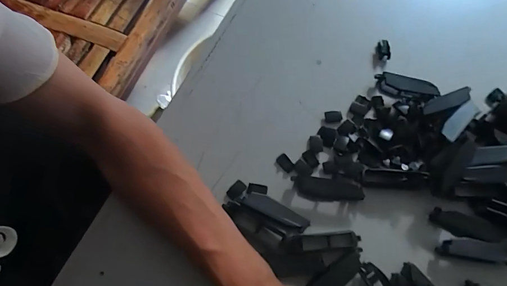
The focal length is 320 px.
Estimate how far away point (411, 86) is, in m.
0.369
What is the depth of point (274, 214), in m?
0.322
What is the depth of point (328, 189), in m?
0.326
